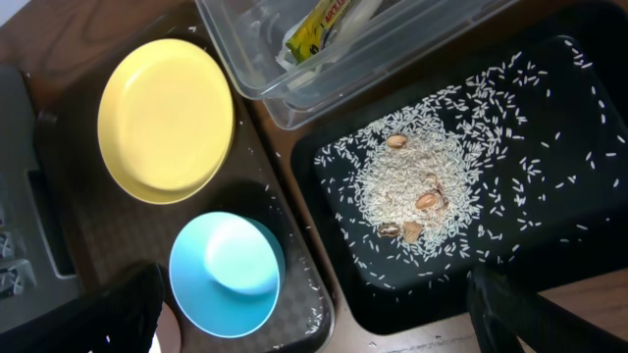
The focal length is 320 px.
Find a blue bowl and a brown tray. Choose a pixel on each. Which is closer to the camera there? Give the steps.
Blue bowl: at (228, 264), depth ≈ 34.8 cm
Brown tray: at (121, 229), depth ≈ 39.4 cm
Compare the depths: 34.8 < 39.4
Closer to the camera: blue bowl
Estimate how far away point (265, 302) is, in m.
0.324
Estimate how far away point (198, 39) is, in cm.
36.2
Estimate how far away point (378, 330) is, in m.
0.286
